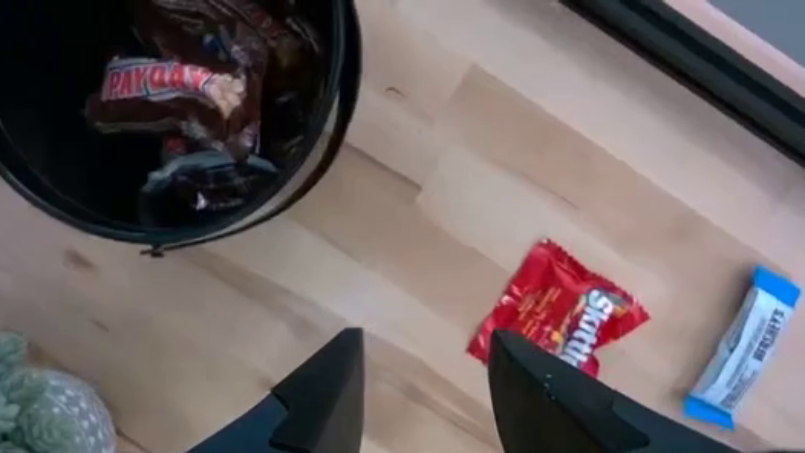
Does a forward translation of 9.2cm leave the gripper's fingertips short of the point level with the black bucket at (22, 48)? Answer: yes
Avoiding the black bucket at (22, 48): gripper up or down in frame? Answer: down
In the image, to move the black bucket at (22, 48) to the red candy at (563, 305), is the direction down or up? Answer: down
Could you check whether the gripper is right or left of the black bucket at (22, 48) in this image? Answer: right
